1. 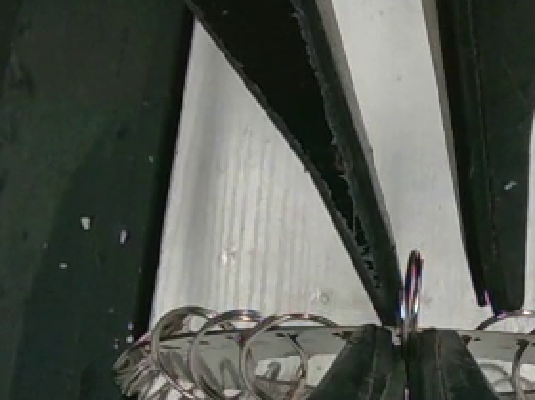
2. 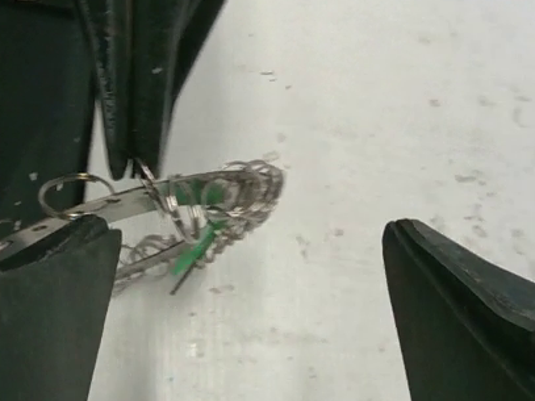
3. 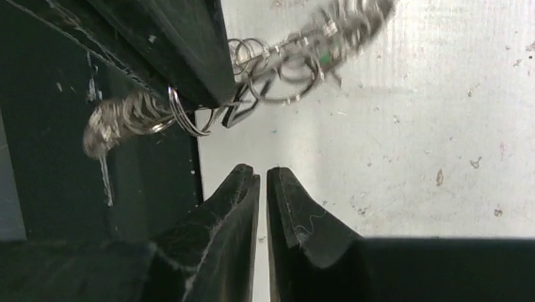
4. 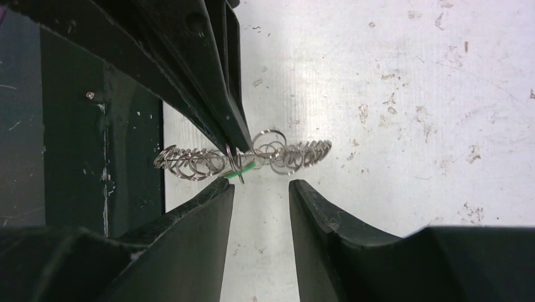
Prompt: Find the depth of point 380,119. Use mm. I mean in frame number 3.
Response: 257 mm

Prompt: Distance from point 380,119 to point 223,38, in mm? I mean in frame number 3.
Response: 174 mm

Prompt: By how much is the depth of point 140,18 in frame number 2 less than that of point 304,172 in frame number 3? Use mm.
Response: 129 mm

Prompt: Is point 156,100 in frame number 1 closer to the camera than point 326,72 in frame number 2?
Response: Yes

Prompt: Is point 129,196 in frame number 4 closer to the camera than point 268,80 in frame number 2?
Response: Yes

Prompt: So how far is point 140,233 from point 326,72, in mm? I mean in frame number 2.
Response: 177 mm

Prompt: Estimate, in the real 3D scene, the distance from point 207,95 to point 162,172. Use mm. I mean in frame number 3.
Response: 192 mm

